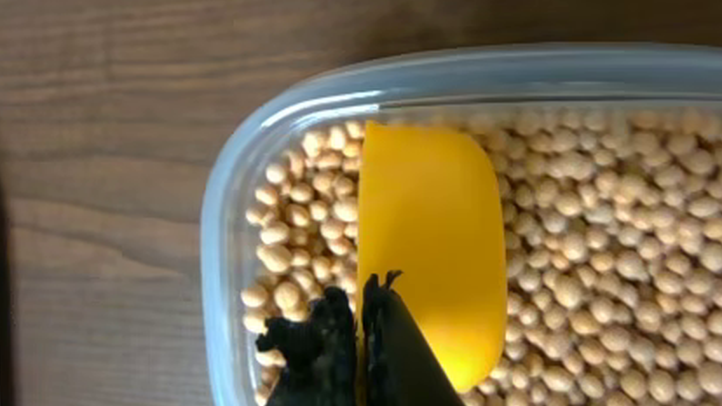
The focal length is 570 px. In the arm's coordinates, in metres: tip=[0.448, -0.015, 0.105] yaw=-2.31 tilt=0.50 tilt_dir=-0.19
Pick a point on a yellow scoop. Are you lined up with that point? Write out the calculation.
Yellow scoop: at (452, 277)
Spot straight below the gripper: (428, 233)
Offset right in the image ≈ 0.016 m
Offset up in the image ≈ 0.006 m, ignoring height (the point only appears below the landing spot because of the viewpoint)
Image right, in the arm's axes = (cos(yaw), sin(yaw)) = (cos(-2.31), sin(-2.31)) = (-0.674, -0.739)
Image up, in the arm's axes = (-sin(yaw), cos(yaw)) = (0.739, -0.674)
Move = offset right × image right + offset up × image up = 0.016 × (-0.674, -0.739) + 0.006 × (0.739, -0.674) = (-0.006, -0.016) m
Target = tip + move = (0.448, -0.015) + (-0.006, -0.016) = (0.442, -0.031) m
Length of the move = √((-0.006)² + (-0.016)²) = 0.017 m
Lined up (within 0.02 m)? 0.017 < 0.02, so yes
